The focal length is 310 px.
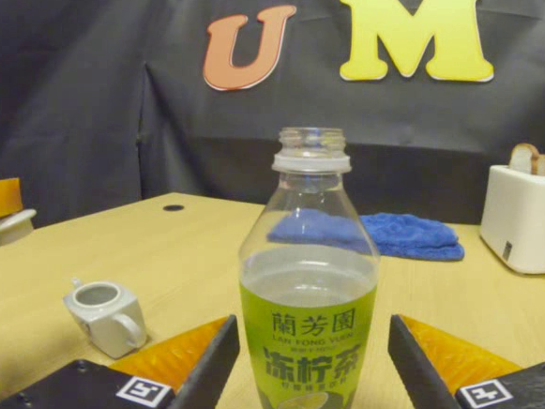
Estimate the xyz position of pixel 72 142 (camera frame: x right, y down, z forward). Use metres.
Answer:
(-0.679, -0.217, 0.824)

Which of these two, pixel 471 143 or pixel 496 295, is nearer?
pixel 496 295

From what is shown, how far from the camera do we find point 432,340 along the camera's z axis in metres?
0.107

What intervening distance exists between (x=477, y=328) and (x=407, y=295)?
0.112 m

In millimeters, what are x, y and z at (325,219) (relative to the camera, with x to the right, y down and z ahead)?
(21, 7, 119)

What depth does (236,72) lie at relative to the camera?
0.845m

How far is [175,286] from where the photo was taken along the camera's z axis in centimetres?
38.4

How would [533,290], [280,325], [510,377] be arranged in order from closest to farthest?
[510,377]
[280,325]
[533,290]

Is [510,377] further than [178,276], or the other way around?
[178,276]

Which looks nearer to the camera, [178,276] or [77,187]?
[178,276]

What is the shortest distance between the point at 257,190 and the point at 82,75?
0.786m

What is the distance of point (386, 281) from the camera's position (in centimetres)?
39.4

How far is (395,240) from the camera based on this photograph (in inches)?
20.09

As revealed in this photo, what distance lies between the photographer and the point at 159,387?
7.6cm

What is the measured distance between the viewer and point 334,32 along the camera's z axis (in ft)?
2.170

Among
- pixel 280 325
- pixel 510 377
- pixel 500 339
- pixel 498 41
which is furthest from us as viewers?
pixel 498 41

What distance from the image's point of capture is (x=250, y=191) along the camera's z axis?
873 millimetres

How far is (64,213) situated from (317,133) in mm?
1049

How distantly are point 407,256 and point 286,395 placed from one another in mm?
411

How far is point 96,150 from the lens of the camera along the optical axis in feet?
2.998

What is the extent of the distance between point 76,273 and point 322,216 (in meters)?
0.450

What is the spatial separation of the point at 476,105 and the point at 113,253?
0.810 m

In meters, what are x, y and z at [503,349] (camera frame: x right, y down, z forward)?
(0.224, 0.176, 0.205)
